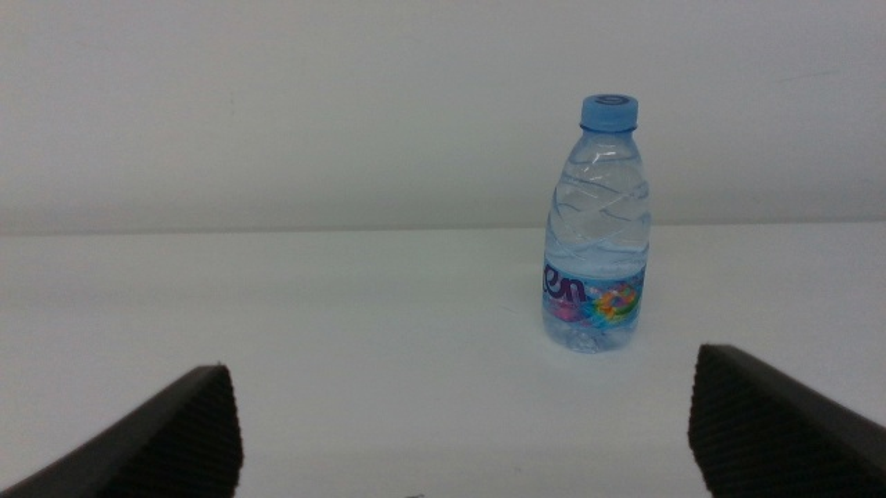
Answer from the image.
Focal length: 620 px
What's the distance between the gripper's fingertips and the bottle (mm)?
275 mm.
